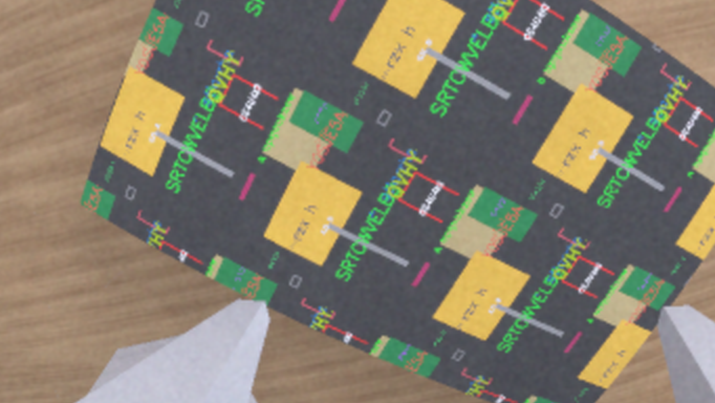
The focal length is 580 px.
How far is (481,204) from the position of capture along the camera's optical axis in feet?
0.576

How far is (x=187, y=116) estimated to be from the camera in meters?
0.172

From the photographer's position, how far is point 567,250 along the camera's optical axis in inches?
7.07

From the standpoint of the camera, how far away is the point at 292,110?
16.9 cm

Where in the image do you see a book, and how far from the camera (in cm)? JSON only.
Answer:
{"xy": [416, 135], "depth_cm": 16.9}

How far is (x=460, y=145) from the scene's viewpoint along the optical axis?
17.0 centimetres

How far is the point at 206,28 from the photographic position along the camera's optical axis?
6.40 inches

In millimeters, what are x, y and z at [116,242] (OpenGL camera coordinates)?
(-97, -18, -222)

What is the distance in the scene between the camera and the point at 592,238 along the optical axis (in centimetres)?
17.7

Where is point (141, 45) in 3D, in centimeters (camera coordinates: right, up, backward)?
(-6.7, 4.5, -16.5)

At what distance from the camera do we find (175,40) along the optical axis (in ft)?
0.539
